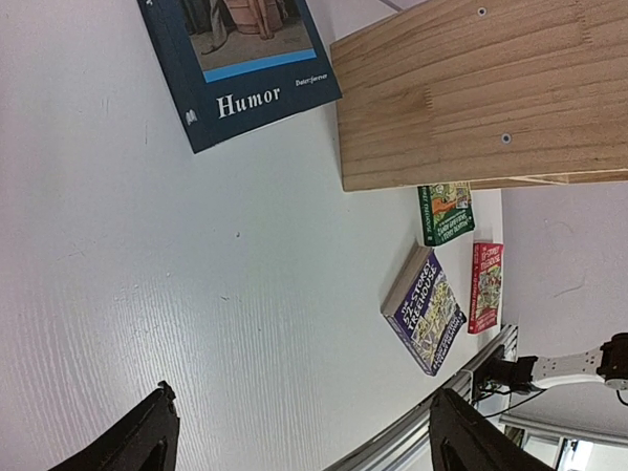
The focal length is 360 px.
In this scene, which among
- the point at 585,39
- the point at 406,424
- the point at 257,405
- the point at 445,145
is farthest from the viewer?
the point at 406,424

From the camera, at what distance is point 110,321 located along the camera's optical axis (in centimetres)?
25.5

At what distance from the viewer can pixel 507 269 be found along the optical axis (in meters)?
0.900

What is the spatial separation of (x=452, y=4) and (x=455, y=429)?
37.0cm

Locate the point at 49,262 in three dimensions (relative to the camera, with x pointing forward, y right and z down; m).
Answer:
(0.222, -0.203, 0.022)

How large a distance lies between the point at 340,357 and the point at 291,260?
0.486 feet

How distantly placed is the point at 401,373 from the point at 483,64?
0.456 m

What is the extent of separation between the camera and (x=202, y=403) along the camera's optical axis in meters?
0.310

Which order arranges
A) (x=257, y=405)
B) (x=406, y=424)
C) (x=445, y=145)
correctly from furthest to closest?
1. (x=406, y=424)
2. (x=257, y=405)
3. (x=445, y=145)

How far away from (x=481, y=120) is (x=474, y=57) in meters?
0.063

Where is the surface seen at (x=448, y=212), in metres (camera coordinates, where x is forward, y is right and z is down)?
(0.575, 0.227, -0.038)

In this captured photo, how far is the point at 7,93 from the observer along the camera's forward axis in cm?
19.0

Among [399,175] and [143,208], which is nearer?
[143,208]

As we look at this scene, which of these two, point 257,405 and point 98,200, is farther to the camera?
point 257,405

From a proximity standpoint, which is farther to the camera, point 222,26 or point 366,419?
point 366,419

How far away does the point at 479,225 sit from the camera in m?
0.738

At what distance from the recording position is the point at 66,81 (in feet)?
0.734

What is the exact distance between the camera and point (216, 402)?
1.048ft

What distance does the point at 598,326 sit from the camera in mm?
718

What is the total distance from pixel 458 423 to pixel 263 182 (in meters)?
0.314

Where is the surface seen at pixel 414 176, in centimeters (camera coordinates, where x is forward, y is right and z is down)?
(36.1, 10.5, -6.1)

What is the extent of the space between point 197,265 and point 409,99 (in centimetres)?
27.2

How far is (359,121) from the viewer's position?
40.7 centimetres
